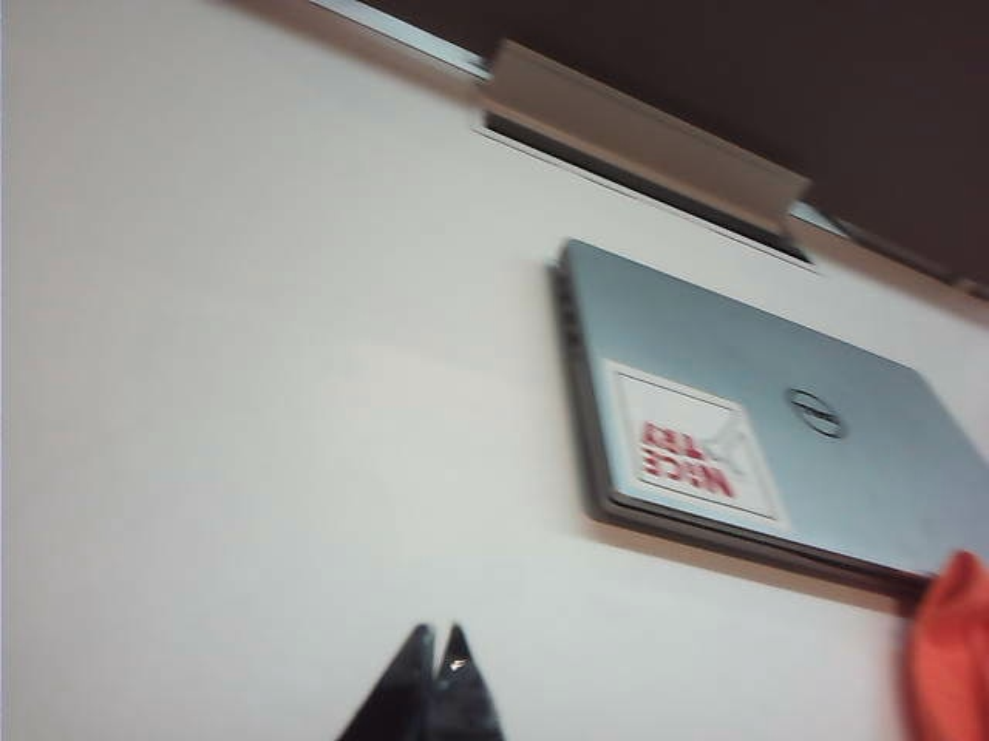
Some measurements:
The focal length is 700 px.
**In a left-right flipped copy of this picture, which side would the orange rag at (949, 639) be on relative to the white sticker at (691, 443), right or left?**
left

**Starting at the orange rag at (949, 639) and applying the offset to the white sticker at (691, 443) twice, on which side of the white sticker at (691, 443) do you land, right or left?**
left

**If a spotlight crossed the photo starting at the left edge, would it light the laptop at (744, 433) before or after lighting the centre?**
after

